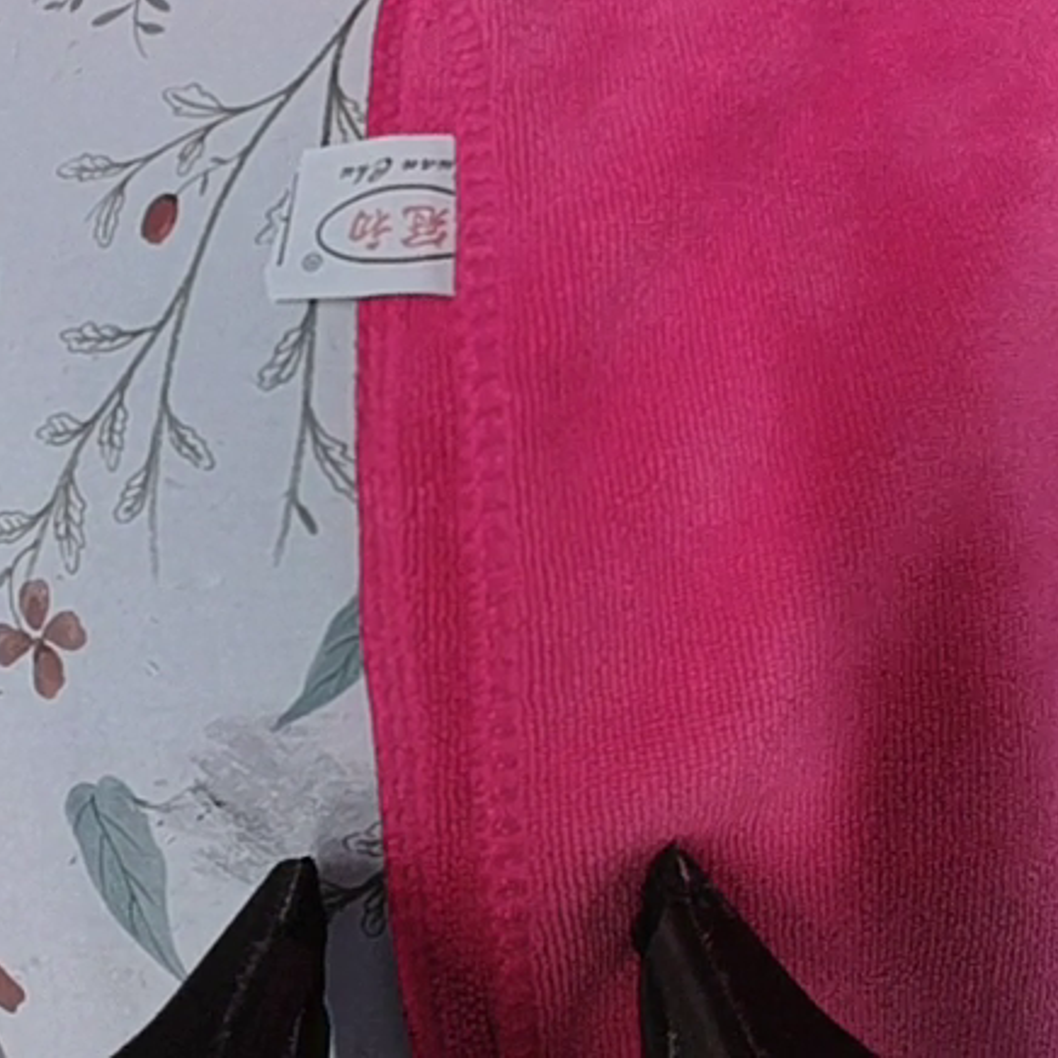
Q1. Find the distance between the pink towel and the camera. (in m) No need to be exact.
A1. Looks like 0.10 m.

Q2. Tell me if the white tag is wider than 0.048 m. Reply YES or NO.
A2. NO

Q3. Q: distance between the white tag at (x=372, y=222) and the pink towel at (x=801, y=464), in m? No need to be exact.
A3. About 0.07 m.

